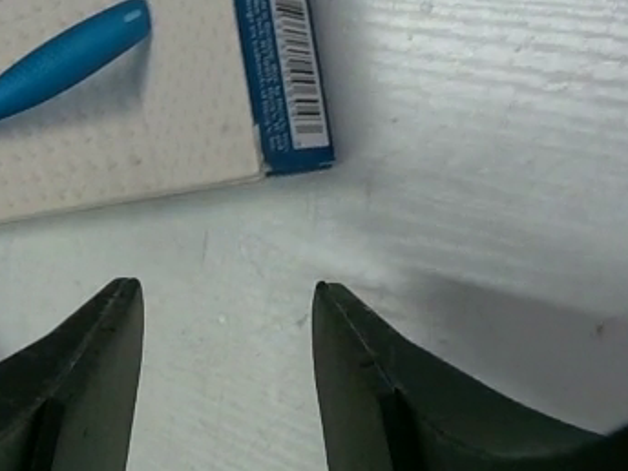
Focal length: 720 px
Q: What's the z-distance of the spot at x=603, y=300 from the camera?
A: I'd estimate 15 cm.
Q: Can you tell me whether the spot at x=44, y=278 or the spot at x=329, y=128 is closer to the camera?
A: The spot at x=329, y=128.
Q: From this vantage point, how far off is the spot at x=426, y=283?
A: 17 cm or so.
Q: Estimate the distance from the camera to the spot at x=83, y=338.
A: Close to 10 cm.
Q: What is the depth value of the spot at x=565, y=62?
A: 15 cm or so.
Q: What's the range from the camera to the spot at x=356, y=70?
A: It's 17 cm away.
